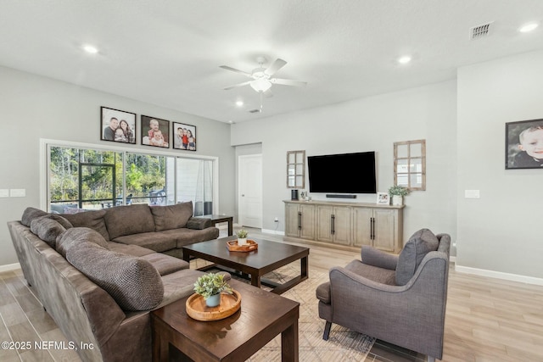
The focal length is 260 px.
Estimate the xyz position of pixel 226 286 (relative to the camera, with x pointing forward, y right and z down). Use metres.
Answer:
(1.59, -0.28, 0.65)

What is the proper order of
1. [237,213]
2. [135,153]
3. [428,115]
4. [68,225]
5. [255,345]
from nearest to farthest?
[255,345] → [68,225] → [428,115] → [135,153] → [237,213]

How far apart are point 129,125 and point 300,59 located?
12.4 feet

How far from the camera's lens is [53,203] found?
4383mm

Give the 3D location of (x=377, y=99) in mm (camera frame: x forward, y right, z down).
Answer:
(5148, 2115, -1631)

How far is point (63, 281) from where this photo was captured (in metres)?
1.47

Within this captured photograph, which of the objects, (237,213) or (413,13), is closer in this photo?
(413,13)

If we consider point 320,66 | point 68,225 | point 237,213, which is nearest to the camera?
point 68,225

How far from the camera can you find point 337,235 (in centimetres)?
517

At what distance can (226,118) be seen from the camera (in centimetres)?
691

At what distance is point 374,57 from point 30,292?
5.33 m

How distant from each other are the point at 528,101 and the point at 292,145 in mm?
4169

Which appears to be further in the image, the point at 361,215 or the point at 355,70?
the point at 361,215

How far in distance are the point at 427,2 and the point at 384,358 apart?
319 centimetres

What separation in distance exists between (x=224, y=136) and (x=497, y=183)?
6046 mm

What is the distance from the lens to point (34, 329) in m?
2.34

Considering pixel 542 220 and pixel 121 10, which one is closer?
pixel 121 10

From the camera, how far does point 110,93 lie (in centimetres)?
501

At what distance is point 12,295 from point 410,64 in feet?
19.6

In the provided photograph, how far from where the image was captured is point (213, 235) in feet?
15.6

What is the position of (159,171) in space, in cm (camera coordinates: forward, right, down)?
(592, -257, -21)

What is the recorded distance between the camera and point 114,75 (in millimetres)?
4172

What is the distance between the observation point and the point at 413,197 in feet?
15.6
